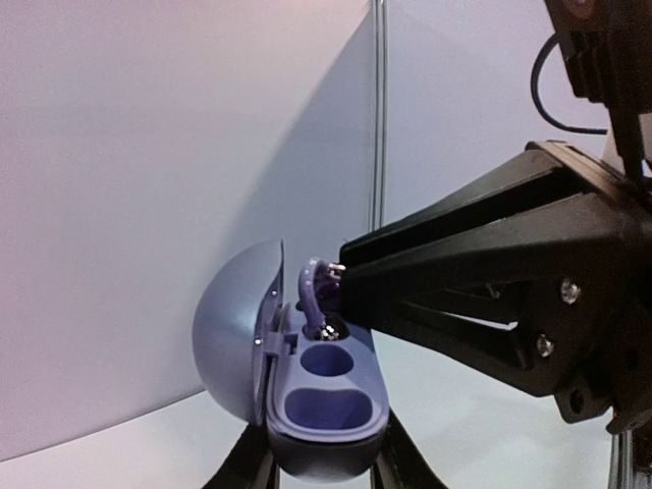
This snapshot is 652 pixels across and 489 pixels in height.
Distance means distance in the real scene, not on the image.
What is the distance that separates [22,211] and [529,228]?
20.54 inches

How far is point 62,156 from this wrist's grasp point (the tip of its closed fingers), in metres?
0.480

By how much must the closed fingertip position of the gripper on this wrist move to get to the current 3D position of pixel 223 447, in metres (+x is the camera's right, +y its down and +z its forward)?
(-0.157, 0.275, 0.369)

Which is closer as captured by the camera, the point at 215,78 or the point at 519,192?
the point at 519,192

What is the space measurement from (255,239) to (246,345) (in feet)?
1.948

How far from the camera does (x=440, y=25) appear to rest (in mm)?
736

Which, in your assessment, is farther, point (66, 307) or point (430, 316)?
point (66, 307)

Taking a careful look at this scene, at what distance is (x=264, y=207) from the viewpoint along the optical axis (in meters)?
0.661

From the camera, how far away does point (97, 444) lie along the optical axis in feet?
1.340

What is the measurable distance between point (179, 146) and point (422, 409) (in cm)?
62.1

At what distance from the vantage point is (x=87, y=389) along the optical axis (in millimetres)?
429

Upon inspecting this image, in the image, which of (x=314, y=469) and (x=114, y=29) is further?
(x=114, y=29)

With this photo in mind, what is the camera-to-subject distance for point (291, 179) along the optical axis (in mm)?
704

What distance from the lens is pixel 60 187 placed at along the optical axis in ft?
1.234

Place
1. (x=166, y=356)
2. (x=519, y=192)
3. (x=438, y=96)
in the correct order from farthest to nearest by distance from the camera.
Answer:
(x=438, y=96)
(x=166, y=356)
(x=519, y=192)

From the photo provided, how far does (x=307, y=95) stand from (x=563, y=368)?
71.4 cm

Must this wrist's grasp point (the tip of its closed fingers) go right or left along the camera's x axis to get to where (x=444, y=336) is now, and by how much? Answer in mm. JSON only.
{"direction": "right", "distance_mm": 34}

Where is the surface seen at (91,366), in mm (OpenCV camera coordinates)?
(-363, 199, 434)

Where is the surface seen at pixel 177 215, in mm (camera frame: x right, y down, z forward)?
(-235, -38, 525)

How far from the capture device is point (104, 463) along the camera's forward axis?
37.7cm

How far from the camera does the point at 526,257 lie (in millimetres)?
70

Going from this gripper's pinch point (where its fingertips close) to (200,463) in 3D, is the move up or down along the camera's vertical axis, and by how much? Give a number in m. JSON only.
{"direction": "down", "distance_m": 0.282}

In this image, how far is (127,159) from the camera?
1.460 feet

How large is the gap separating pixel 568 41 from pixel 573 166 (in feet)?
0.128

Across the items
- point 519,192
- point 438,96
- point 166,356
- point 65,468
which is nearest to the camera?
point 519,192

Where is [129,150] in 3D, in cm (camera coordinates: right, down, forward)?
(-28.4, -13.1, 44.4)

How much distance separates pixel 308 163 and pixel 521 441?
0.685 meters
